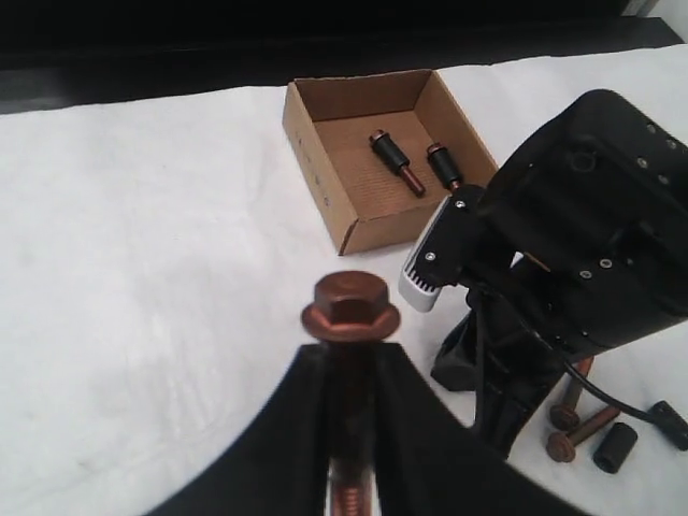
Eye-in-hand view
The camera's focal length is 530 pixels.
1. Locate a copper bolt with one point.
(349, 323)
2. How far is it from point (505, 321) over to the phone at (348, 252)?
I can't tell, because I don't see any phone.
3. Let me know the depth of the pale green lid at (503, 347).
The camera can't see the pale green lid from here.
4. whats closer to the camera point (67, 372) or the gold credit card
I don't see any gold credit card in this image.
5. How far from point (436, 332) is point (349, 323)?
31.8 cm.
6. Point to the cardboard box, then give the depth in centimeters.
(323, 161), 42.0 cm
